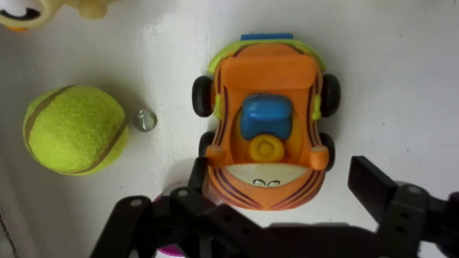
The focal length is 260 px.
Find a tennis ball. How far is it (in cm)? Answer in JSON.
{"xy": [75, 130], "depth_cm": 16.0}
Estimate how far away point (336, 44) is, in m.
0.18
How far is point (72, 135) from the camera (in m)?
0.16
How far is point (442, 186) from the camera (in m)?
0.21
